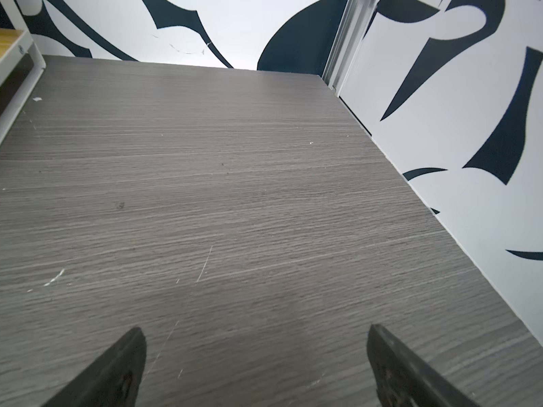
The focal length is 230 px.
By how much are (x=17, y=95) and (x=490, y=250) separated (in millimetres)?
538

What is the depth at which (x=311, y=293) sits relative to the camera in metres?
0.166

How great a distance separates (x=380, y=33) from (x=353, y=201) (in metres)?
0.307

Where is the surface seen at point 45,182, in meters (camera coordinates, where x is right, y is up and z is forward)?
(-0.186, 0.016, 0.177)

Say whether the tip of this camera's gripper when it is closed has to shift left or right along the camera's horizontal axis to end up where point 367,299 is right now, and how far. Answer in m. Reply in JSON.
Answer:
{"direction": "right", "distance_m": 0.077}

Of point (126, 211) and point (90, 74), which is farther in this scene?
point (90, 74)

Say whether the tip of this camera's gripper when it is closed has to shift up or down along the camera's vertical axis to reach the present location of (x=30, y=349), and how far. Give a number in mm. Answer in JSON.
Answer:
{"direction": "down", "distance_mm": 22}

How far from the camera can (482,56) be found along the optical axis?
0.262 meters

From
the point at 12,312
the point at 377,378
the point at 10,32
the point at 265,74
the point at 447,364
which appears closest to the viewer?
the point at 377,378

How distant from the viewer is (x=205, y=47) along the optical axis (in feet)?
1.253

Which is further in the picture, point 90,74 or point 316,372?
point 90,74

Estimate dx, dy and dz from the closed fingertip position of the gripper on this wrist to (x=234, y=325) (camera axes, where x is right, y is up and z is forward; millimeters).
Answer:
(-17, -21, 48)

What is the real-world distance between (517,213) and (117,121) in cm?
42.7

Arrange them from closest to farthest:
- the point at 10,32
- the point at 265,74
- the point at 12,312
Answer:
the point at 12,312
the point at 10,32
the point at 265,74

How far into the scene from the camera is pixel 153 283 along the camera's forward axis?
148 millimetres

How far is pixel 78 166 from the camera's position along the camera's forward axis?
0.636 feet

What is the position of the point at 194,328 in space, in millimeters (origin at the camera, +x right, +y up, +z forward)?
(-48, -72, 137)

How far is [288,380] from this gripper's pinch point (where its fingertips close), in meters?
0.058

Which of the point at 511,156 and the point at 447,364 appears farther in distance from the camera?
the point at 511,156

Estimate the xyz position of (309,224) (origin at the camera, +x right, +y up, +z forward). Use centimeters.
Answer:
(3.3, -1.9, 21.0)

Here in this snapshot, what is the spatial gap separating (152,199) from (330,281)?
15.8 cm

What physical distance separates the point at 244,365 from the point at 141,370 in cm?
6.1

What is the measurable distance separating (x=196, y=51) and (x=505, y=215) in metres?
0.467

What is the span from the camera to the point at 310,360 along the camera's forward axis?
138mm

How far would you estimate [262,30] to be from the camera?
392 mm

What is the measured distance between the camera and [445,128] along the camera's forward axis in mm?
303

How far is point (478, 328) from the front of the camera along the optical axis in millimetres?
181
